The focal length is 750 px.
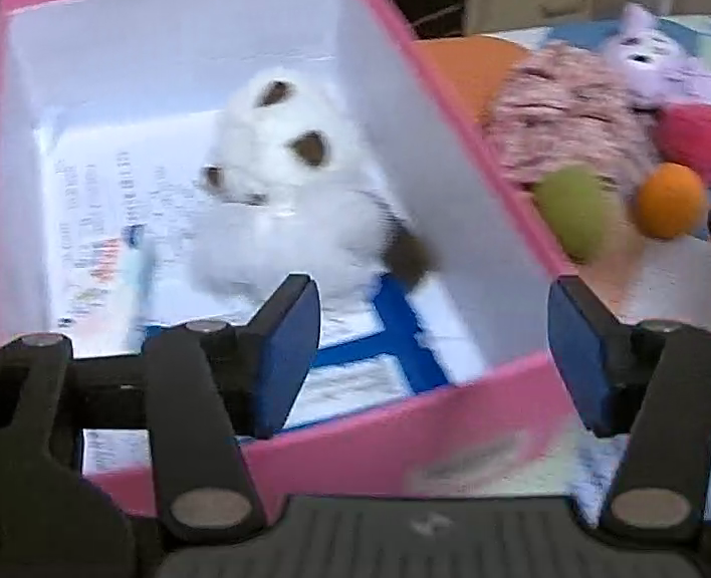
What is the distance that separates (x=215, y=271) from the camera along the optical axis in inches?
13.75

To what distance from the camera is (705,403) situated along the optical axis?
0.269ft

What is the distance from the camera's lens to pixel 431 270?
1.270ft

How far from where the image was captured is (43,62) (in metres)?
0.400

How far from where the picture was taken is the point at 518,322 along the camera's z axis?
0.307 meters

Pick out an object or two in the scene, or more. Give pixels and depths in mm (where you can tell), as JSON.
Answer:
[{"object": "white mesh sponge", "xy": [277, 246]}, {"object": "tissue pack", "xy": [134, 289], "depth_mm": 351}, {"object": "orange ball", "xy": [669, 200], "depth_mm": 397}, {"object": "pink box", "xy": [468, 400], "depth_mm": 237}, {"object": "green ball", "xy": [568, 210], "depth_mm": 392}, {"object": "purple plush", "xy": [648, 59], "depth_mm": 466}]

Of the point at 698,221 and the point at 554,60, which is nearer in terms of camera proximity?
the point at 698,221

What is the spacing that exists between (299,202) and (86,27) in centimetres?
17.1

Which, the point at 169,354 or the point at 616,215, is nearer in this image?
the point at 169,354

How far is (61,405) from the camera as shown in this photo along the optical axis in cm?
8.7

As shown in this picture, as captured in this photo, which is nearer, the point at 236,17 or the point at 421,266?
the point at 421,266

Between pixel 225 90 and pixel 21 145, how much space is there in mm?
137

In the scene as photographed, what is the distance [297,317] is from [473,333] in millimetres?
232

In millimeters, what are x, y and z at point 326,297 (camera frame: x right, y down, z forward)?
(-13, 4, 346)

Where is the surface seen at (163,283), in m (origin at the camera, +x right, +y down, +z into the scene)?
(-0.100, 0.000, 0.385)

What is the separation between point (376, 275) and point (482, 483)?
0.116 m

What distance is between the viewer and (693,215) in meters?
0.399

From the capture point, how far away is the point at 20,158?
1.203 feet
